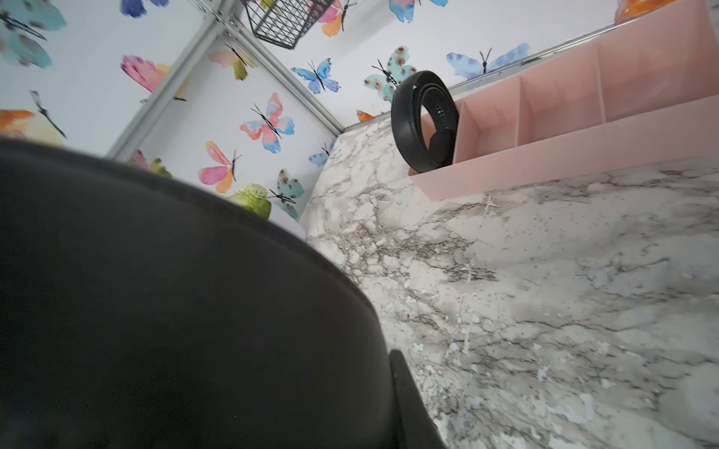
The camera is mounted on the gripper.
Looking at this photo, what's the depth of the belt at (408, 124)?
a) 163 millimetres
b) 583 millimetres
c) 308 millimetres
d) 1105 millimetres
c
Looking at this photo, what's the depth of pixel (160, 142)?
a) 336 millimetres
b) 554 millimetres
b
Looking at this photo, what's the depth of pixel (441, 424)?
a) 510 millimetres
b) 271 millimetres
b
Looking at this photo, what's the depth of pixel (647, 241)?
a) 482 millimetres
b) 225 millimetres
b
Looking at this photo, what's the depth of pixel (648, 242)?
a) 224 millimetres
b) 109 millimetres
a
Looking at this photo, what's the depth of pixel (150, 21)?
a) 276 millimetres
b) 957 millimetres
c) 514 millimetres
c
